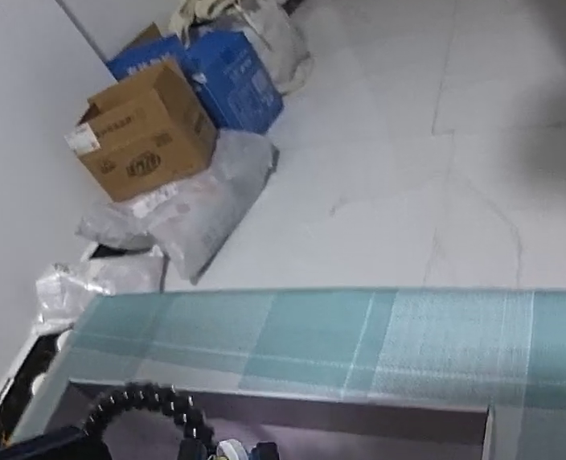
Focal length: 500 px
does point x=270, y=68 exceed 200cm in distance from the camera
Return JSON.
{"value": false}
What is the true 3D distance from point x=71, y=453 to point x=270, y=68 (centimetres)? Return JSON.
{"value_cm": 138.3}
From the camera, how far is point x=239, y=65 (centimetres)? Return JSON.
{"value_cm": 124.5}
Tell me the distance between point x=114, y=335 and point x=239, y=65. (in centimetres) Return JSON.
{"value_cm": 106.0}
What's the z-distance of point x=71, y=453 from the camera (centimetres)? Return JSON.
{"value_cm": 12.7}
